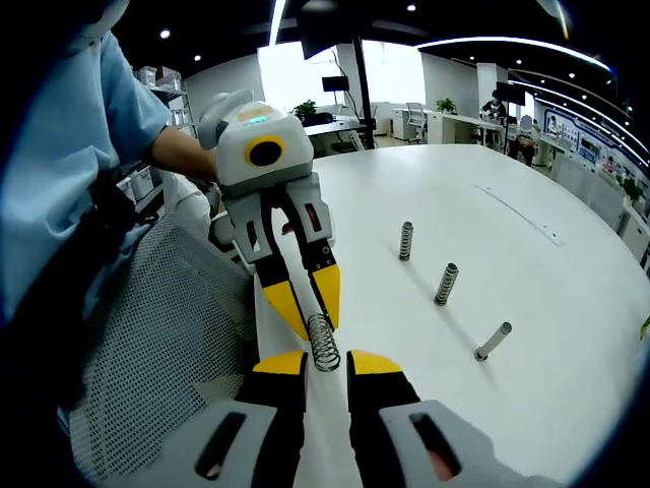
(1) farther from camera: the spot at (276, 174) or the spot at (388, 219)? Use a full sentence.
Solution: Out of the spot at (276, 174) and the spot at (388, 219), the one further from the camera is the spot at (388, 219).
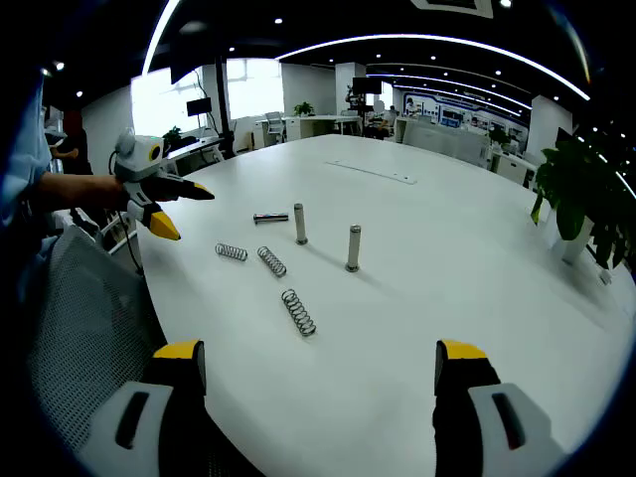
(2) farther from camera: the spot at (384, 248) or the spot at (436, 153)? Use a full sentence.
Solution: Out of the spot at (384, 248) and the spot at (436, 153), the one further from the camera is the spot at (436, 153).
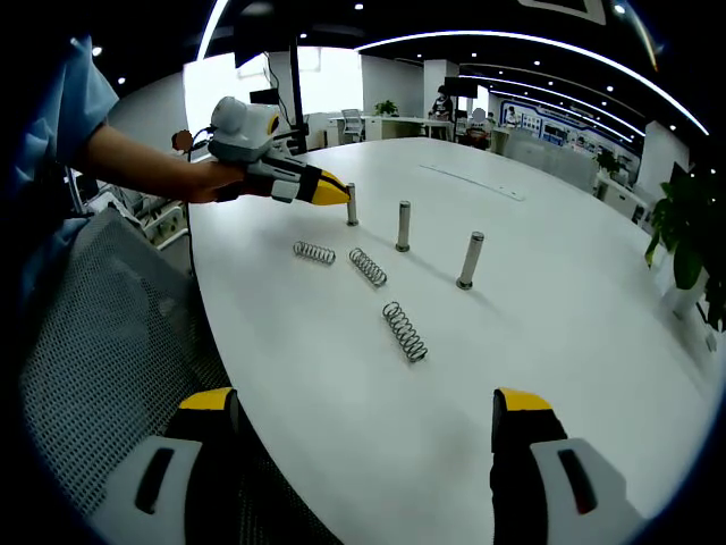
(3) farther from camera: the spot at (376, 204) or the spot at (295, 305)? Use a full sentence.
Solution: Out of the spot at (376, 204) and the spot at (295, 305), the one further from the camera is the spot at (376, 204).
